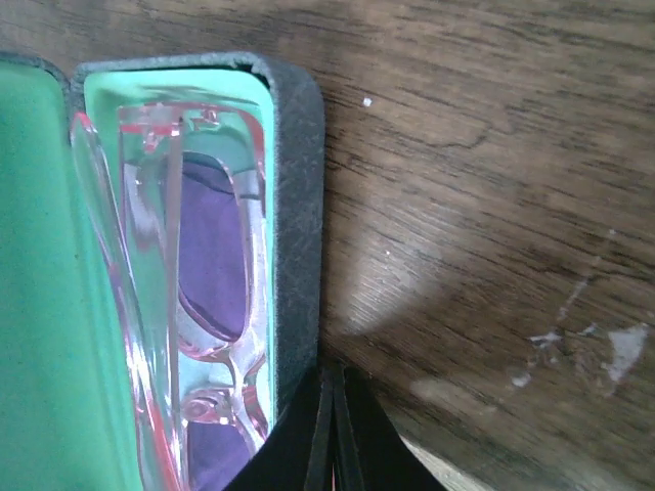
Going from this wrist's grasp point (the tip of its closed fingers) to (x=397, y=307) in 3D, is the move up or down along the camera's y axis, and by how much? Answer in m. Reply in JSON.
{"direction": "up", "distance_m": 0.021}

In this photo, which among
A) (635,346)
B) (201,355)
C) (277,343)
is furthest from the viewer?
(201,355)

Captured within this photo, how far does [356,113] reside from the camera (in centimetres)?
7.8

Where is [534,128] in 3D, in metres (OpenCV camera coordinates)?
(0.033, -0.019, 0.063)

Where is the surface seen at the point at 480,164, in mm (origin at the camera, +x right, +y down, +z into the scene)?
(27, -14, 68)

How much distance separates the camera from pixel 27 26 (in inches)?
5.22

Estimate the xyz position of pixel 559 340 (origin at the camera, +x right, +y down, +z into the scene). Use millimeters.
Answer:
(41, 16, 69)

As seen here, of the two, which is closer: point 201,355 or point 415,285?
point 415,285

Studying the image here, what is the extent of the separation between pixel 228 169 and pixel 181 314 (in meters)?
0.048

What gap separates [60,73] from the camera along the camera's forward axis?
5.00 inches

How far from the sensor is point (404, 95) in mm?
72

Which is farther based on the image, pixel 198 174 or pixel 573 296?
pixel 198 174

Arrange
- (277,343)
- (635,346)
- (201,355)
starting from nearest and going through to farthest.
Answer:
1. (635,346)
2. (277,343)
3. (201,355)

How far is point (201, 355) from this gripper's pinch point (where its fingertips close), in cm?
4.2

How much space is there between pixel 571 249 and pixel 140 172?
104mm

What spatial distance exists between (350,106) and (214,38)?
0.130 ft

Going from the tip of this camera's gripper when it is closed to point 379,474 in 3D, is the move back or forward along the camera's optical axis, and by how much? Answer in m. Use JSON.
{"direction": "back", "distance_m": 0.042}

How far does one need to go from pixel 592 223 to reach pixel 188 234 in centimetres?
9.1

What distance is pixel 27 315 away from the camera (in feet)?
0.400

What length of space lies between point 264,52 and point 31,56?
0.100 meters

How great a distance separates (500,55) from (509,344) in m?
0.050

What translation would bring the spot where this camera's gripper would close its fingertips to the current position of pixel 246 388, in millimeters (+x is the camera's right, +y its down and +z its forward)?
(-23, 4, 13)

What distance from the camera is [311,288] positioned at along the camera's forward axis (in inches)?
3.47

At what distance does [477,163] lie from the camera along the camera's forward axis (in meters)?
0.068

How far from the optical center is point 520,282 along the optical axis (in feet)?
0.229

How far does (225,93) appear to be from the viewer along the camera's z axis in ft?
0.264

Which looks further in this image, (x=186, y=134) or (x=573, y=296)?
(x=186, y=134)
